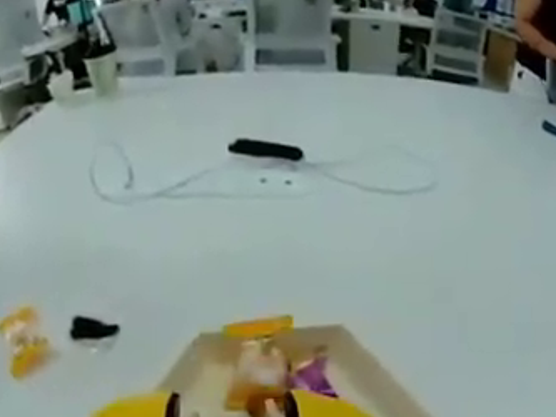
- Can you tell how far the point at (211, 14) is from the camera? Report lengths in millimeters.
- about 2371 millimeters
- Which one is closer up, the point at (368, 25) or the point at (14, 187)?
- the point at (14, 187)
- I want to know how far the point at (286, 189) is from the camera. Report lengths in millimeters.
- about 473 millimeters
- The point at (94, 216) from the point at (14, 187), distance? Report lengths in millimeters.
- about 237 millimeters
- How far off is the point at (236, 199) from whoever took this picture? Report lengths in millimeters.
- about 455 millimeters
